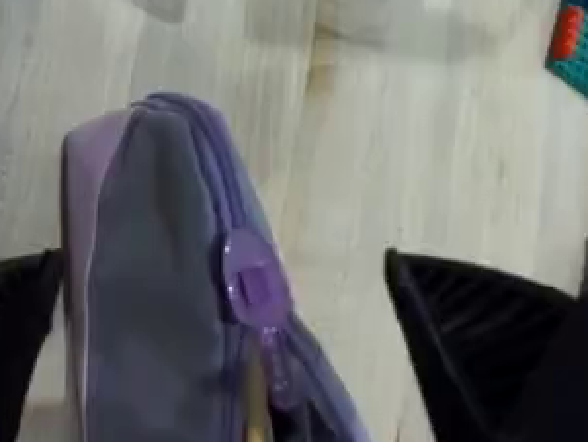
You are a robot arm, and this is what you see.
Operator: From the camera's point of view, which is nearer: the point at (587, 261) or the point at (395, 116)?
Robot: The point at (395, 116)
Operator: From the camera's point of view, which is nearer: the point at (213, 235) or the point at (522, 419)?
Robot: The point at (522, 419)
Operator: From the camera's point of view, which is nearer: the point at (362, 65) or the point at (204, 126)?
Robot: The point at (204, 126)
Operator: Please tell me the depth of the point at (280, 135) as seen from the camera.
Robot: Roughly 35.9 centimetres
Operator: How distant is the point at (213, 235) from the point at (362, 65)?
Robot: Roughly 18.9 centimetres
